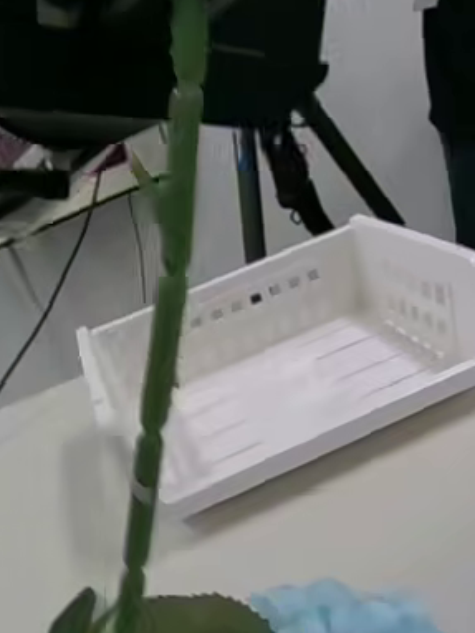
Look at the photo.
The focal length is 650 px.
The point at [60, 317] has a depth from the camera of 217 cm.
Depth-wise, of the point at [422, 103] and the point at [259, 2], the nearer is the point at [259, 2].
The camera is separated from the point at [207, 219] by 219 cm.
